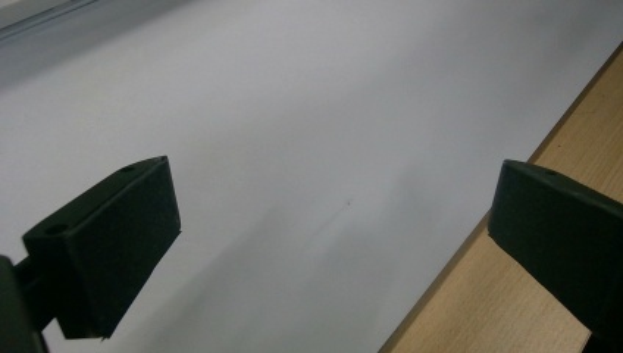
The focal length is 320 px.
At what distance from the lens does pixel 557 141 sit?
17.9 centimetres

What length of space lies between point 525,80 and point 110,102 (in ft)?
0.74

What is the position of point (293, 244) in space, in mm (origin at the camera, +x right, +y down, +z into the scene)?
(-7, 27, 127)

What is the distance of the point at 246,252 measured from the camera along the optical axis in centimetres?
12.5

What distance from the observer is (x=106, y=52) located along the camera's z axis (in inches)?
7.01

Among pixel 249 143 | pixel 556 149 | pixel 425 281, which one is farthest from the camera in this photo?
pixel 556 149

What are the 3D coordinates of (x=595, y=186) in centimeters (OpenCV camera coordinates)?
(15.0, 0.5, 16.7)

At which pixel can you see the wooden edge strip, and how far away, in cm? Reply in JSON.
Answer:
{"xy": [559, 147], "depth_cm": 17.8}

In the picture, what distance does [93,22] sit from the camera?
0.19m

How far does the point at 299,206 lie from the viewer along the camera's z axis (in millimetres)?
136

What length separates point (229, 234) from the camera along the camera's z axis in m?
0.13

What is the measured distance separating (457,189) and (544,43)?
13.2 cm

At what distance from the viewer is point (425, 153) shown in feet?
0.50

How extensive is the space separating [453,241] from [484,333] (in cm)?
4.0

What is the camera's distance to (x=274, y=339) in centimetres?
11.0

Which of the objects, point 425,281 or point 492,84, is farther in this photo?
point 492,84

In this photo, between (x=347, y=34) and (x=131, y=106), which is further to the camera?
(x=347, y=34)

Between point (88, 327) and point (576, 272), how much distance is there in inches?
3.93
